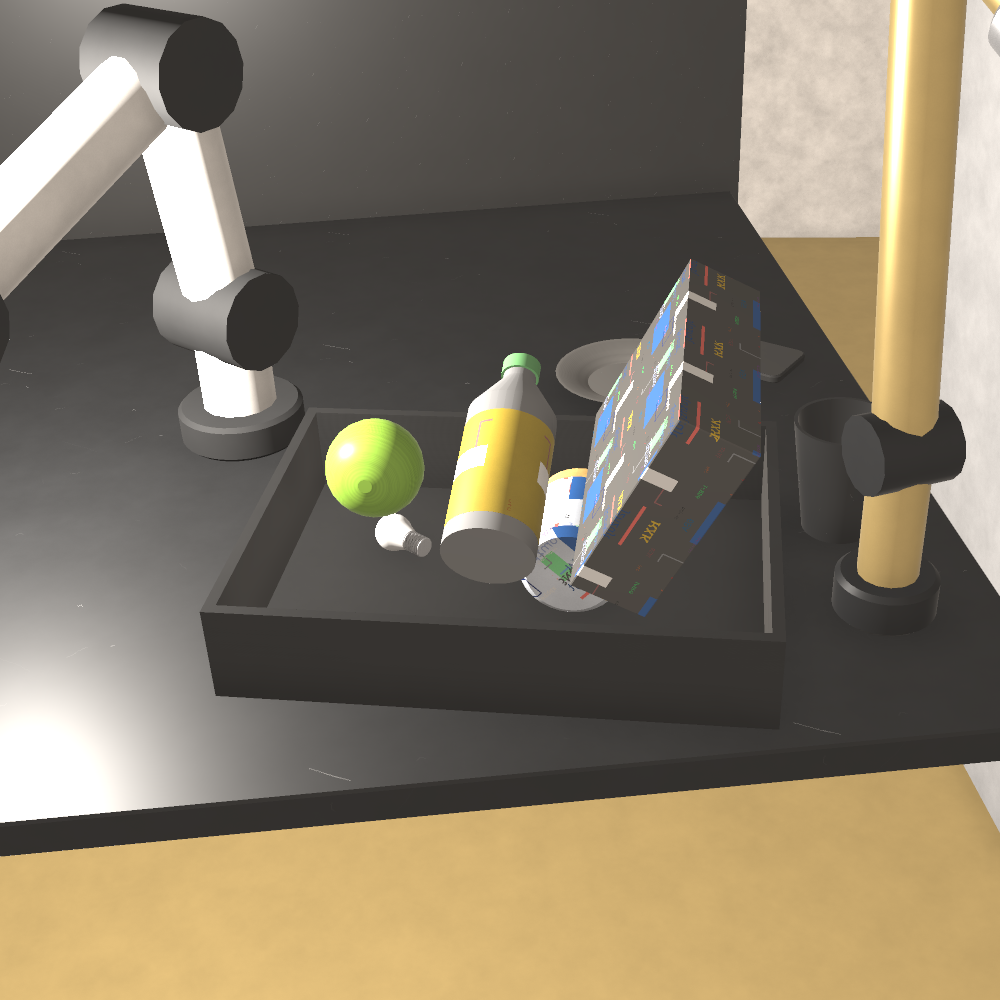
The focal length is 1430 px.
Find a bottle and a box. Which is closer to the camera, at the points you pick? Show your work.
Bottle: at (501, 478), depth ≈ 102.6 cm
Box: at (671, 440), depth ≈ 91.1 cm
Compare the depths: 91.1 < 102.6
Closer: box
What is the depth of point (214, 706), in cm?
102.2
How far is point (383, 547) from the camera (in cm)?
116.9
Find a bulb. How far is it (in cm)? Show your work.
Pixel: (401, 536)
Edge pixels: (379, 520), (421, 556)
Size in the image = √((421 − 379)² + (556 − 520)²) = 55 px
Real size ≈ 4.7 cm
Depth = focal length × real size ÷ size in the image = 1430 × 4.7 ÷ 55 = 122.2 cm
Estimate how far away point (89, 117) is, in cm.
109.9
